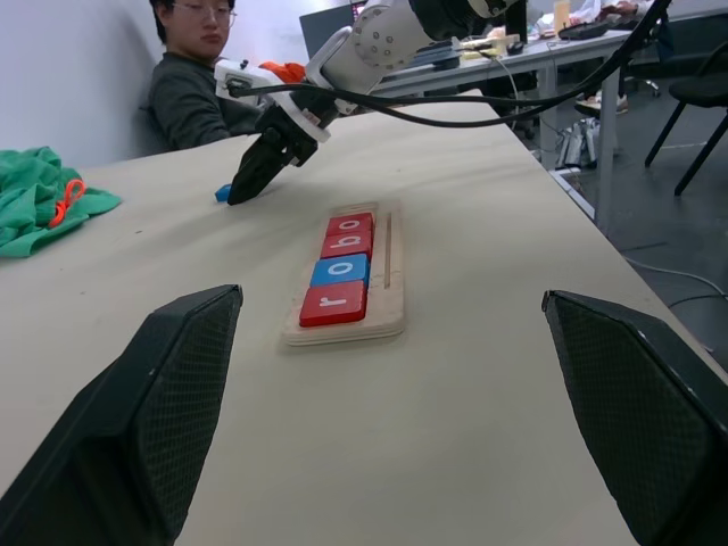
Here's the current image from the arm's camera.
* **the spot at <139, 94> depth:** 42 inches
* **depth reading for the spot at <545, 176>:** 13 inches
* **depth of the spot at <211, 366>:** 3 inches
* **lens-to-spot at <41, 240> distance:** 17 inches
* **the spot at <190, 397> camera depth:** 3 inches
